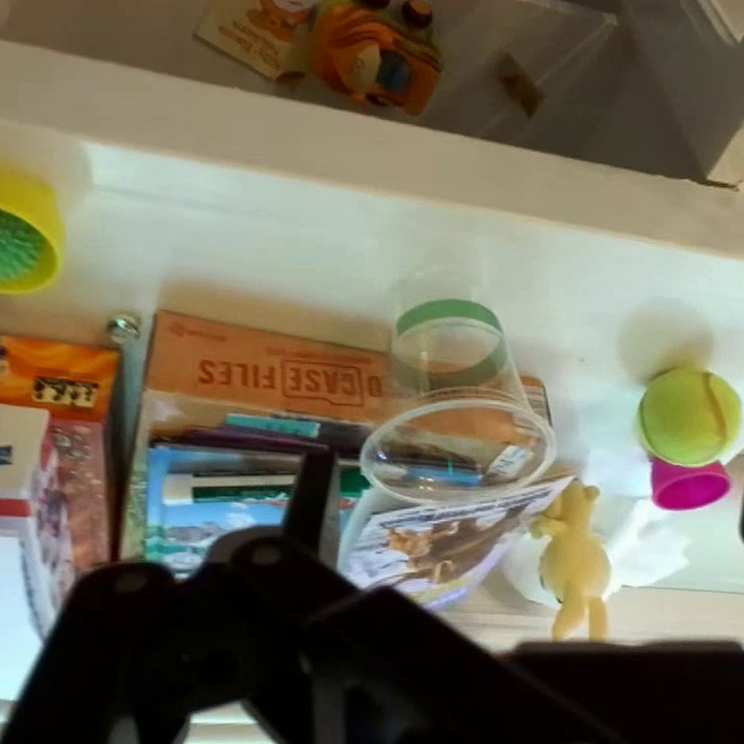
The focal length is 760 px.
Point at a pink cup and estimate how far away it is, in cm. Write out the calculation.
Location: (685, 487)
Endpoints: (652, 484), (730, 484)
Apparent size = 730 − 652 = 78 px
True size ≈ 5.6 cm
Depth = focal length × true size ÷ apparent size = 760 × 5.6 ÷ 78 = 54.6 cm
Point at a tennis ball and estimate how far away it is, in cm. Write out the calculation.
Location: (690, 409)
Endpoints: (677, 464), (701, 370)
Apparent size = √((701 − 677)² + (464 − 370)²) = 97 px
True size ≈ 6.0 cm
Depth = focal length × true size ÷ apparent size = 760 × 6.0 ÷ 97 = 47.0 cm
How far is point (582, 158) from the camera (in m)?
0.709
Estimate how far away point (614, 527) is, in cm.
65.4
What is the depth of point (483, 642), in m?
0.688
